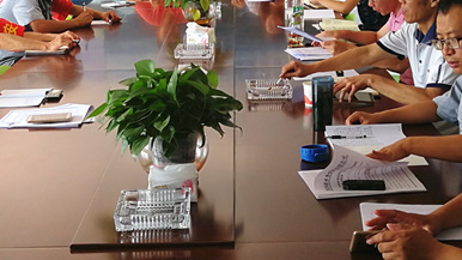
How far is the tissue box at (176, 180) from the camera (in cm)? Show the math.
Opposite edges: (148, 182), (197, 182)
True size ≈ 13.1 cm
Size in pixels = 197 − 148 = 49 px
Focal length ≈ 770 px
Distance = focal length × true size / size in pixels = 770 × 13.1 / 49 = 205.9 cm
